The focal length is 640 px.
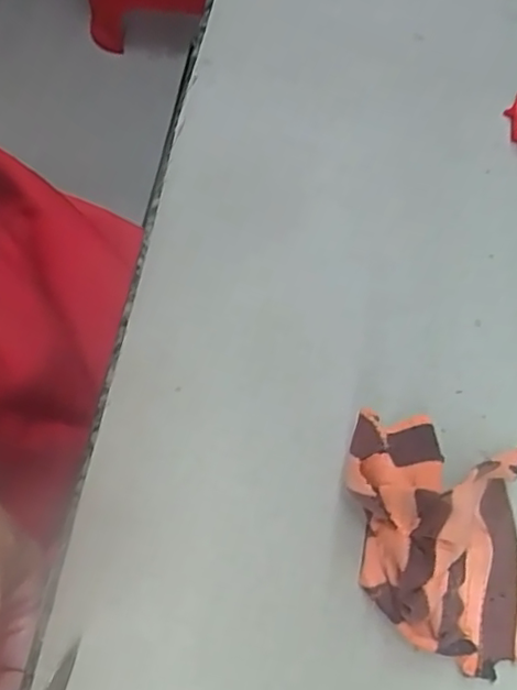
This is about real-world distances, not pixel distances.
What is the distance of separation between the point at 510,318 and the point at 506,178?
0.06 metres

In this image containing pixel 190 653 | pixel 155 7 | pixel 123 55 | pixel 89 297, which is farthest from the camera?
pixel 123 55

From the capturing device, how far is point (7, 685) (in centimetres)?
21.6

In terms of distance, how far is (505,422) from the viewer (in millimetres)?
232

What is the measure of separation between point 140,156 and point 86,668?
137.0 cm

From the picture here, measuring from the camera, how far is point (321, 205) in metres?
0.28

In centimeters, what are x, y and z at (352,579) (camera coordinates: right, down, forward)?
(3.2, 8.0, 21.1)

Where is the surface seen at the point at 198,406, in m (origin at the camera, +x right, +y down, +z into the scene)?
(-0.022, 0.023, 0.237)

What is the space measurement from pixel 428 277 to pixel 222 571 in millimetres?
141

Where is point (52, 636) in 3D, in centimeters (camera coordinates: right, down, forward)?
(-6.8, 9.6, 20.5)

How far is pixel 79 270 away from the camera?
0.37 metres

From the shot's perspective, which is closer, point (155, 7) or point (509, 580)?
point (509, 580)

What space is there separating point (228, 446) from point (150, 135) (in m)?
1.26

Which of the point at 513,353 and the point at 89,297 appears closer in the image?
the point at 513,353

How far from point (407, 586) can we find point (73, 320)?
0.24m

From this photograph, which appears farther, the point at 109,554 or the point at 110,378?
the point at 110,378

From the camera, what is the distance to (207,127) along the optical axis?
28.1 cm

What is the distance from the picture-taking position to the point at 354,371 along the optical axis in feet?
0.80

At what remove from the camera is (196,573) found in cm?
21.4

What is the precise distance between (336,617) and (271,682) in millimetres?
30

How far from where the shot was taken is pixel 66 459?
347 mm

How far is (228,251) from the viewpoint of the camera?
0.27 metres

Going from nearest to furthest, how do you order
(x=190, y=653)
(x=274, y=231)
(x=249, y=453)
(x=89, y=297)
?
1. (x=190, y=653)
2. (x=249, y=453)
3. (x=274, y=231)
4. (x=89, y=297)
